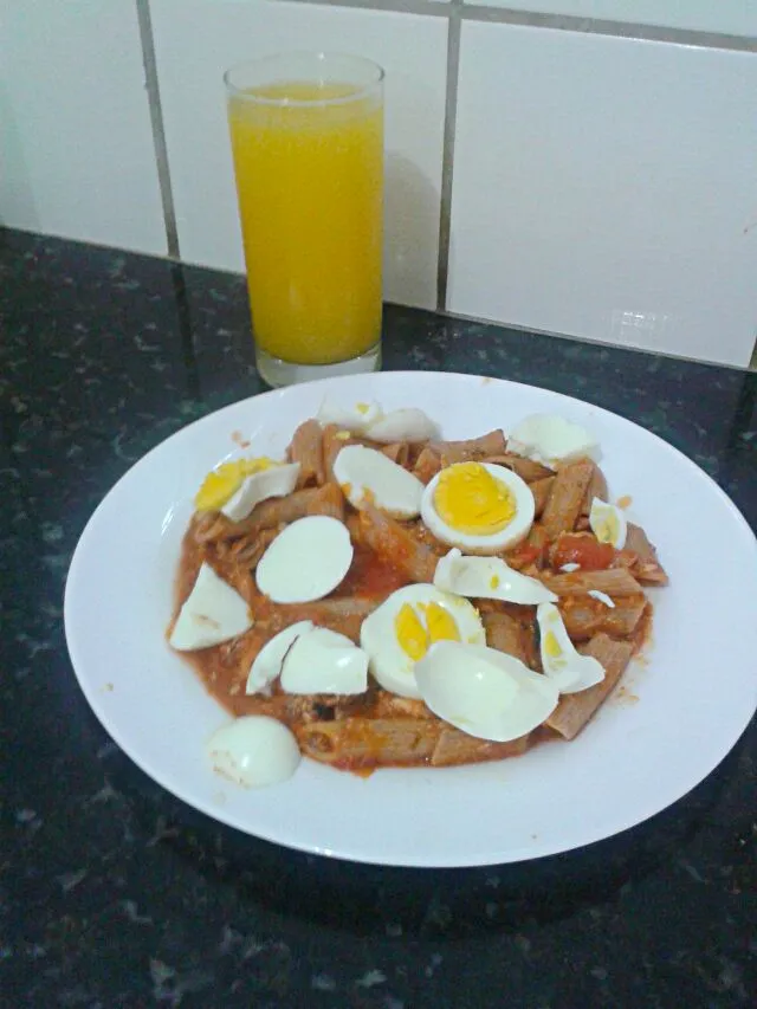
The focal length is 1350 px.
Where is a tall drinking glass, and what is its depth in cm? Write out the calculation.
Pixel: (311, 209)
Opposite edges: (304, 53), (318, 377)
Span in pixels = √((318 − 304)² + (377 − 53)²) = 324 px
Real span ≈ 14.1 cm
Distance from the camera = focal length × real span ÷ span in pixels = 1350 × 14.1 ÷ 324 = 58.8 cm
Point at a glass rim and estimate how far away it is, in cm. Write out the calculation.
Pixel: (304, 101)
Opposite edges: (224, 82), (385, 76)
Span in pixels = √((385 − 224)² + (82 − 76)²) = 161 px
Real span ≈ 6.8 cm
Distance from the camera = focal length × real span ÷ span in pixels = 1350 × 6.8 ÷ 161 = 57.0 cm
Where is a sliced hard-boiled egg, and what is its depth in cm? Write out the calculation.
Pixel: (484, 691)
Opposite edges: (415, 667), (550, 713)
Span in pixels = √((550 − 415)² + (713 − 667)²) = 143 px
Real span ≈ 4.9 cm
Distance from the camera = focal length × real span ÷ span in pixels = 1350 × 4.9 ÷ 143 = 46.3 cm
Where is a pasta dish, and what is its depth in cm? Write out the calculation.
Pixel: (408, 592)
Opposite edges: (167, 631), (657, 560)
Span in pixels = √((657 − 167)² + (631 − 560)²) = 495 px
Real span ≈ 18.7 cm
Distance from the camera = focal length × real span ÷ span in pixels = 1350 × 18.7 ÷ 495 = 51.0 cm
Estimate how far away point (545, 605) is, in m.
0.50
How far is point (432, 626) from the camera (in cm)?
49.0
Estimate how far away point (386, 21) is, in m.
0.60
